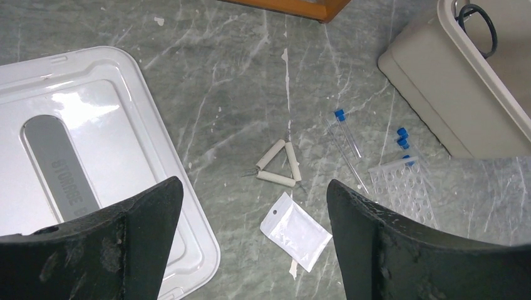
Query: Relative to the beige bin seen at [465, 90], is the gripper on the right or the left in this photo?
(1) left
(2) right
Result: (1) left
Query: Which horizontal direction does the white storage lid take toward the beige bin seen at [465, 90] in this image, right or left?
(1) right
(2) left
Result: (1) right
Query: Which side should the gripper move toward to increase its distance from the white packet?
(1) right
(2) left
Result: (2) left
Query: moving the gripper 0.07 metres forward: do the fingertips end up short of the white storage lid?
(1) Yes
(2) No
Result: (1) Yes
